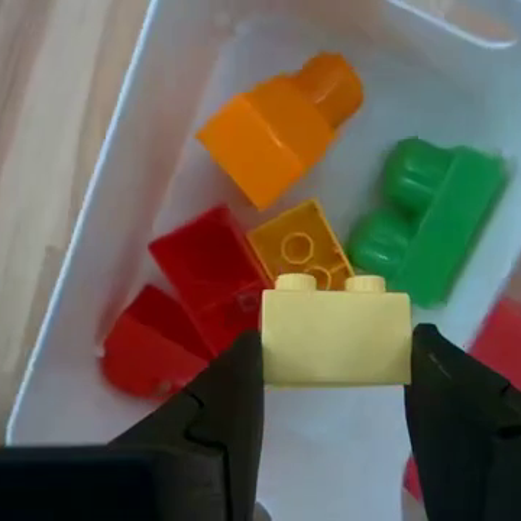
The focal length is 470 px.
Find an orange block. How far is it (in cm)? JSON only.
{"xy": [268, 135], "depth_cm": 14.0}
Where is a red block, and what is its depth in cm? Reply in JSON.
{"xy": [203, 255], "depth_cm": 17.6}
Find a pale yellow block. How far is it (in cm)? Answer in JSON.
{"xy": [335, 333], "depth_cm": 9.7}
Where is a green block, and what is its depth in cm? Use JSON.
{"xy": [413, 238], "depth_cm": 18.3}
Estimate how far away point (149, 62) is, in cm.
13.3
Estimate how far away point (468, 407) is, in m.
0.068
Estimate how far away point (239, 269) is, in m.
0.177
